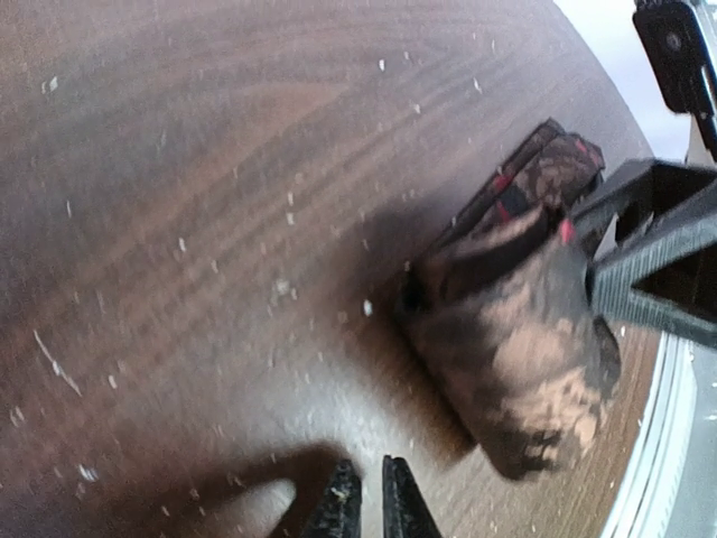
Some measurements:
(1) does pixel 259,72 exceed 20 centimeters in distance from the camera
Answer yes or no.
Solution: No.
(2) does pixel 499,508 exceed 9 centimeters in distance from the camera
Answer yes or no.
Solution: Yes.
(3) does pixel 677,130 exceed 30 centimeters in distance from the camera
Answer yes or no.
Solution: Yes.
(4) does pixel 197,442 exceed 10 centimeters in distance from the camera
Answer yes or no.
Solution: No.
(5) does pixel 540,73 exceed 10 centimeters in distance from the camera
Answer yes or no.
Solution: Yes.
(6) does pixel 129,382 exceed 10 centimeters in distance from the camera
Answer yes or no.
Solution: No.
